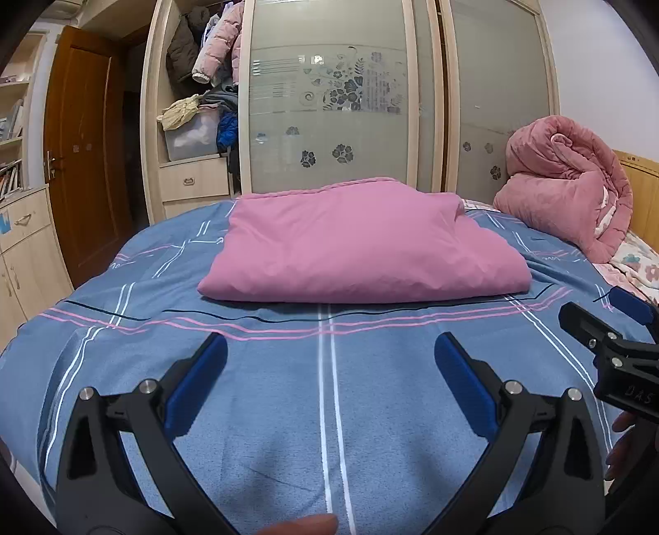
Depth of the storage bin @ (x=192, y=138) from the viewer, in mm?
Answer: 1059 mm.
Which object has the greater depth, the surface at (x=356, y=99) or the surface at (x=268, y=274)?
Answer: The surface at (x=356, y=99).
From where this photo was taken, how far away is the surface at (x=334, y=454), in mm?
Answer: 148 mm.
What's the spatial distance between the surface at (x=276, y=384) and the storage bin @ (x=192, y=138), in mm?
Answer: 1314 mm.
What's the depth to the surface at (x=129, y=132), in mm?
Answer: 1461 mm.
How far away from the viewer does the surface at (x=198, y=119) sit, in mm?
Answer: 1013 mm.
